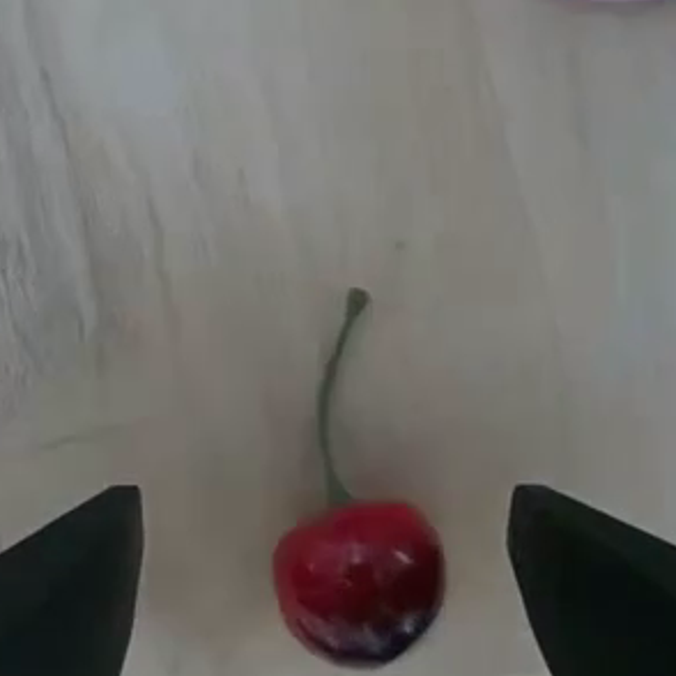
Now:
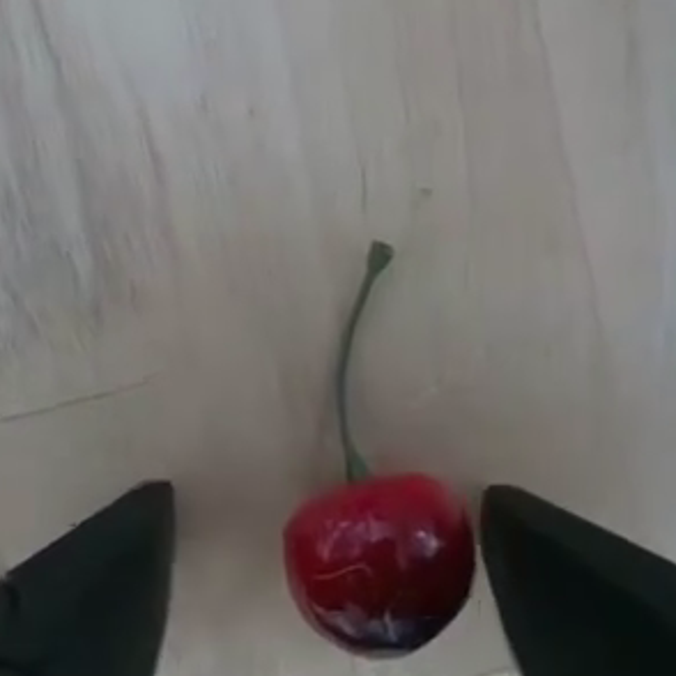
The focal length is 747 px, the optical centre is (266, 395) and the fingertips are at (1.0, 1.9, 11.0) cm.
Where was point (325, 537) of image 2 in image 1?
[312, 558]
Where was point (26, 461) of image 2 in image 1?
[33, 486]
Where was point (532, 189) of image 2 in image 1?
[492, 241]
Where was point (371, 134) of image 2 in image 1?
[347, 194]
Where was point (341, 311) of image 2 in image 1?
[323, 350]
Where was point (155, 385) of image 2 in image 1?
[152, 416]
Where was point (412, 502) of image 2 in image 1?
[389, 526]
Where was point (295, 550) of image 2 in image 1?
[284, 570]
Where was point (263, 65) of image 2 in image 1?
[250, 134]
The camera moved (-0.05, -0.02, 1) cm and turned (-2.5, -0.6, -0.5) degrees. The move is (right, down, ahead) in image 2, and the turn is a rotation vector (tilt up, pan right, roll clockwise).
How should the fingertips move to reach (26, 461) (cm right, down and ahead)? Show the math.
Same point in image 1: (33, 486)
Lens distortion: small
With the camera's turn undone = (33, 486) rotated by (2.5, 0.6, 0.5) degrees = (42, 451)
Parallax in x = 42 - 26 = 16 px
Pixels from centre = 42 - 266 = -224 px
Depth = (focal length · move right - pixels from centre · move ahead) / parallax = (747 · (-0.05) - (-224) · 1) / 16 = (-37.35 - (-224)) / 16 = 186.65 / 16 = 11.7 cm
Right of the camera = (x - centre x) · depth / focal length = (26 - 266) · 11.7 / 747 = -3.8 cm
Down from the camera = (y - centre y) · depth / focal length = (461 - 395) · 11.7 / 747 = 1.0 cm
From the fingertips = (right, down, depth) - fingertips = (-3.8, 1.0, 11.7) - (1.0, 1.9, 11.0) = (-4.8, -0.9, 0.7) cm
Would the fingertips close on that exact spot? maybe
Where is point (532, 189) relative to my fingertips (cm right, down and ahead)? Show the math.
Same point in image 1: (492, 241)
Lens distortion: small
With the camera's turn undone = (492, 241) rotated by (2.5, 0.6, 0.5) degrees = (504, 208)
Parallax in x = 504 - 532 = -28 px
Pixels from centre = 504 - 266 = 238 px
Depth = (focal length · move right - pixels from centre · move ahead) / parallax = (747 · (-0.05) - 238 · 1) / (-28) = (-37.35 - 238) / (-28) = -275.35 / (-28) = 9.8 cm
Right of the camera = (x - centre x) · depth / focal length = (532 - 266) · 9.8 / 747 = 3.5 cm
Down from the camera = (y - centre y) · depth / focal length = (189 - 395) · 9.8 / 747 = -2.7 cm
From the fingertips = (right, down, depth) - fingertips = (3.5, -2.7, 9.8) - (1.0, 1.9, 11.0) = (2.5, -4.6, -1.2) cm
Would the fingertips close on that exact spot? no
